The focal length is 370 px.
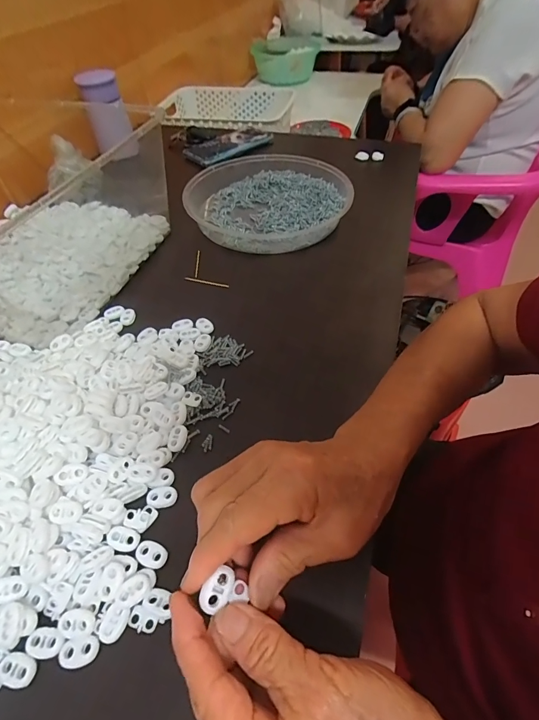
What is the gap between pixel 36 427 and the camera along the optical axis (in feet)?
0.936

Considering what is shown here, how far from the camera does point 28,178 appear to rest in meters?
0.599

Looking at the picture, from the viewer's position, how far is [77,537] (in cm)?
25.6

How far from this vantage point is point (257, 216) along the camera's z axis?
1.753 ft

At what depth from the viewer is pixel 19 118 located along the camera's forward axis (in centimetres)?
56.6

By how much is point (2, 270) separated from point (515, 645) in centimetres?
60.7

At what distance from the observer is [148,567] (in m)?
0.251

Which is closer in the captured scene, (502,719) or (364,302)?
(502,719)

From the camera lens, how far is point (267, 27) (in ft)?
4.813

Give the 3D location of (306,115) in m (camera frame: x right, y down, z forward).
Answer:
(0.117, -0.781, 1.180)

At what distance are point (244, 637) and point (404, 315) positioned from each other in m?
0.755

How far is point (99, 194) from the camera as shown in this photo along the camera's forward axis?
0.610 meters

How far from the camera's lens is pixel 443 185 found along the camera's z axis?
0.854m

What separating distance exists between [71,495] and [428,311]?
2.500 ft

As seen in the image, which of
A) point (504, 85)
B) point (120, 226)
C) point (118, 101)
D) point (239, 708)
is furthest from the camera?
point (504, 85)

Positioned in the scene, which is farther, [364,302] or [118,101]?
[118,101]

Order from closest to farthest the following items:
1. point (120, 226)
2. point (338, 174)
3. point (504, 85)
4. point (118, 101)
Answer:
point (120, 226) < point (338, 174) < point (118, 101) < point (504, 85)

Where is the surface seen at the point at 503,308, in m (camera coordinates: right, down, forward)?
(0.186, -0.041, 0.294)

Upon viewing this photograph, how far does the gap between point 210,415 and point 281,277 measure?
0.677ft

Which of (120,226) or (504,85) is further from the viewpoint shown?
(504,85)

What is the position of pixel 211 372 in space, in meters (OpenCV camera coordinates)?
(-0.057, 0.012, 0.362)

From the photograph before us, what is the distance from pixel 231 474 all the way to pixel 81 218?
46.4cm

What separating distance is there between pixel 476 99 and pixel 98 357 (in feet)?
3.119
